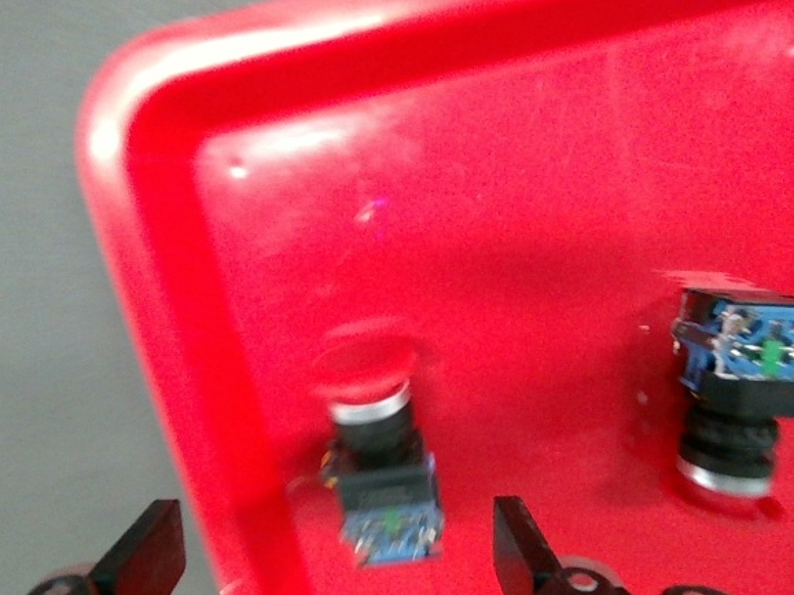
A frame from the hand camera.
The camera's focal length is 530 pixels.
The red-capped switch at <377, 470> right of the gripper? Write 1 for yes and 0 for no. 1
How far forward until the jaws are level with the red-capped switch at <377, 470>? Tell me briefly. Approx. 1.8 cm.
